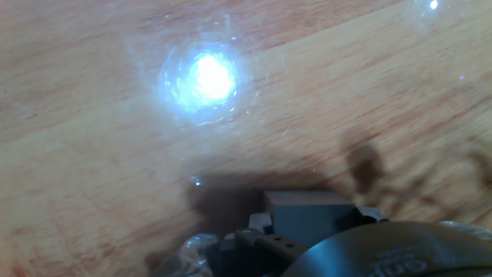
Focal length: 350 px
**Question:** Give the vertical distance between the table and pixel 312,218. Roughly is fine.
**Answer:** 67 millimetres.

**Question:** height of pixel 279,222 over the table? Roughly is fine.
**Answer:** 66 millimetres.

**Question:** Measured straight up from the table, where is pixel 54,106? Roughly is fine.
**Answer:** 0 millimetres.

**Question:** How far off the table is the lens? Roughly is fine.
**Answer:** 238 millimetres.

